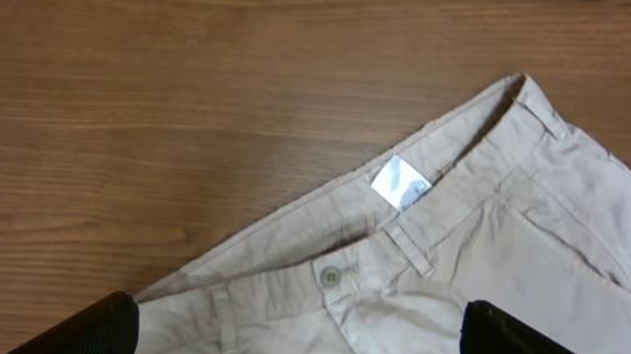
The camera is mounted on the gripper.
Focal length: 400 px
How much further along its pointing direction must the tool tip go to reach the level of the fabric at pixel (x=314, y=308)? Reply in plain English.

In the gripper's forward direction, the gap from the tips to the fabric at pixel (x=314, y=308) measures 181 millimetres.

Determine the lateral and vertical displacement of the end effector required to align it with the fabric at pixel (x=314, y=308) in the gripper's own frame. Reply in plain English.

In the end effector's frame, pointing the fingers straight at the fabric at pixel (x=314, y=308) calls for a shift of 10 millimetres to the right and 177 millimetres down.

